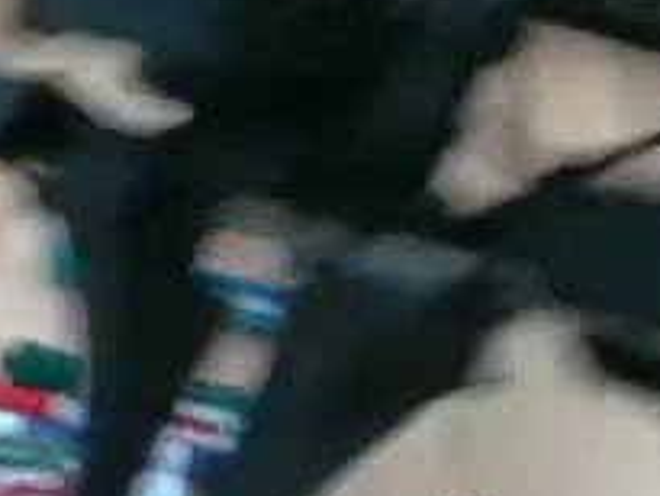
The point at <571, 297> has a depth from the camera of 17 cm.
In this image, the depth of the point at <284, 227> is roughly 22 cm.
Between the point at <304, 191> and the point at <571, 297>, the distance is 6 cm.
